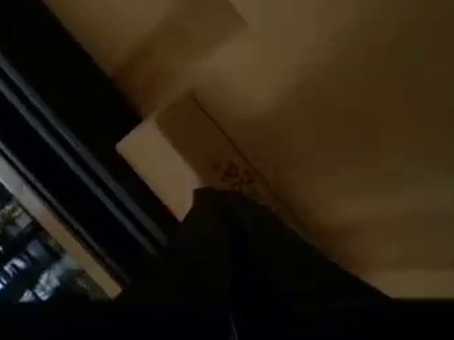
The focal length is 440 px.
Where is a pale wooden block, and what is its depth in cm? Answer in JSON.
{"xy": [186, 141], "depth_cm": 10.6}
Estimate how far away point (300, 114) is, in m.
0.09
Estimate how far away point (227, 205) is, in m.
0.10
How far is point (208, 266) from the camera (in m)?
0.07
